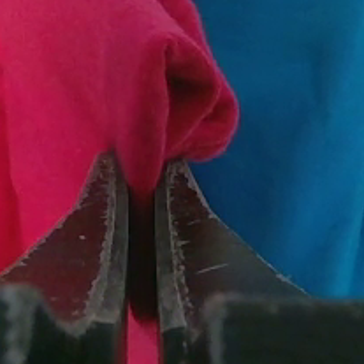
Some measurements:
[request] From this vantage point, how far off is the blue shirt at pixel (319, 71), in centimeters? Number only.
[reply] 23.7
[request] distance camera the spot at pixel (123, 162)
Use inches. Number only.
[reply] 5.5
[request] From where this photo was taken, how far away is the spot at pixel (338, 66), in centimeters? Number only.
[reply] 23.5
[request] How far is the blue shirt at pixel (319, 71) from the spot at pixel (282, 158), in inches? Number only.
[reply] 1.3
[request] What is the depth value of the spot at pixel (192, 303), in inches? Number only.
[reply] 2.9
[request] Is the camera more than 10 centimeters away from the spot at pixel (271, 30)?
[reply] Yes
